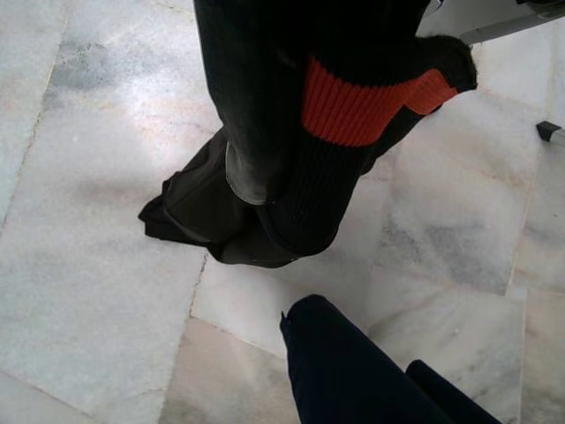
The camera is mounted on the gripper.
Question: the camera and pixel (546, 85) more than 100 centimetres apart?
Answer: no

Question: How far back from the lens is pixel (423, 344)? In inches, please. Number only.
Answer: 23.5

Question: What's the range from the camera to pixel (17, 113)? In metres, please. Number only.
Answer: 0.541

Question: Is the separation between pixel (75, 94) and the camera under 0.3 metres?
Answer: no

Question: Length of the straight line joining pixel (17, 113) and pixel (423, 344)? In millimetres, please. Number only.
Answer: 753

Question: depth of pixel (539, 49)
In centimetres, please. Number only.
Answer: 64.7

